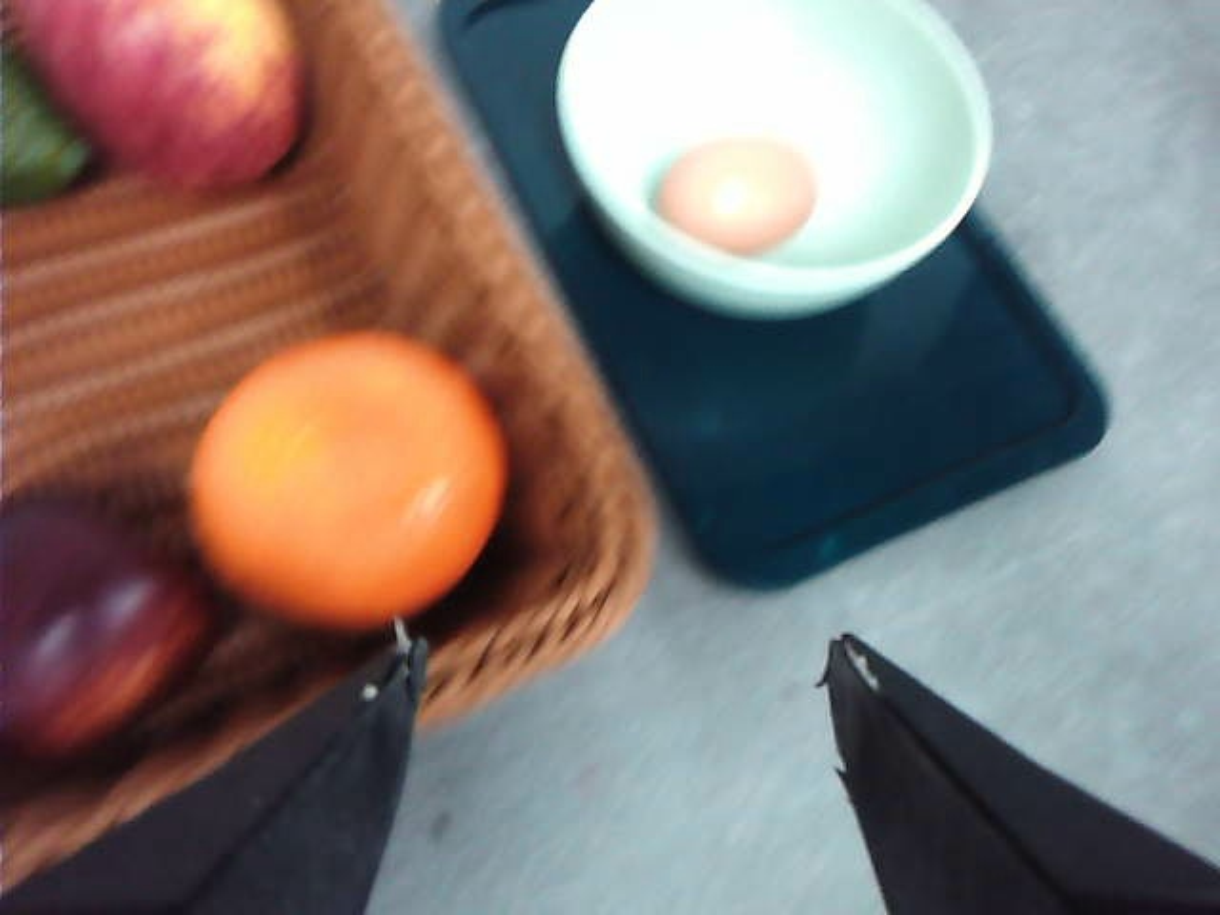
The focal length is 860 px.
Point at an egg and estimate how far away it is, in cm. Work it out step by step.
Position in the image: (738, 195)
Edge pixels: (656, 196), (814, 196)
Apparent size = 814 − 656 = 158 px
True size ≈ 6.1 cm
Depth = focal length × true size / apparent size = 860 × 6.1 / 158 = 33.2 cm
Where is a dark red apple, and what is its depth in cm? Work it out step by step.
Position in the image: (103, 624)
Edge pixels: (106, 523), (106, 736)
Apparent size = 736 − 523 = 213 px
True size ≈ 5.0 cm
Depth = focal length × true size / apparent size = 860 × 5.0 / 213 = 20.2 cm
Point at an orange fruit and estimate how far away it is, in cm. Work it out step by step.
Position in the image: (349, 467)
Edge pixels: (282, 614), (416, 344)
Apparent size = √((416 − 282)² + (614 − 344)²) = 301 px
True size ≈ 7.7 cm
Depth = focal length × true size / apparent size = 860 × 7.7 / 301 = 22.0 cm
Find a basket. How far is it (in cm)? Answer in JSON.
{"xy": [145, 294], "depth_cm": 28.4}
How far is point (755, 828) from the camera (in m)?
0.256
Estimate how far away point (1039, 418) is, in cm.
31.2
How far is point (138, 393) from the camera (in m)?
0.272
